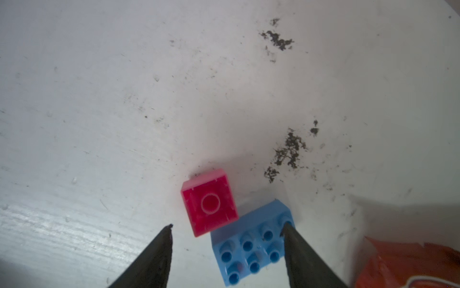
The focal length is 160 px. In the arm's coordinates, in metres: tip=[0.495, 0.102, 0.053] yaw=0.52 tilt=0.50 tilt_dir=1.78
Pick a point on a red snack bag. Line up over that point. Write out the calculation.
Red snack bag: pixel (406, 265)
Where the gripper would land: (223, 219)
Offset right in the picture ≈ 0.140 m
Offset up in the picture ≈ -0.039 m
Picture right, in the arm's axes = (cos(yaw), sin(yaw)) = (cos(0.52), sin(0.52)) = (0.868, 0.497)
Picture up, in the arm's axes = (-sin(yaw), cos(yaw)) = (-0.497, 0.868)
Move = offset right × picture right + offset up × picture up = 0.140 × (0.868, 0.497) + (-0.039) × (-0.497, 0.868) = (0.141, 0.036) m
Target = tip + move = (0.495, 0.102) + (0.141, 0.036) = (0.636, 0.138) m
Length of the move = √(0.141² + 0.036²) = 0.146 m
Lined up before the move (within 0.02 m)? 0.146 ≥ 0.02, so no
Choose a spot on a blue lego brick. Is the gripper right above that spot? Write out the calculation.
Blue lego brick: pixel (248, 243)
Where the gripper would land: (223, 219)
Offset right in the picture ≈ 0.019 m
Offset up in the picture ≈ -0.019 m
Picture right, in the arm's axes = (cos(yaw), sin(yaw)) = (cos(0.52), sin(0.52)) = (0.868, 0.497)
Picture up, in the arm's axes = (-sin(yaw), cos(yaw)) = (-0.497, 0.868)
Move = offset right × picture right + offset up × picture up = 0.019 × (0.868, 0.497) + (-0.019) × (-0.497, 0.868) = (0.026, -0.007) m
Target = tip + move = (0.495, 0.102) + (0.026, -0.007) = (0.521, 0.095) m
Length of the move = √(0.026² + (-0.007)²) = 0.027 m
Lined up (within 0.02 m)? 0.027 ≥ 0.02, so no
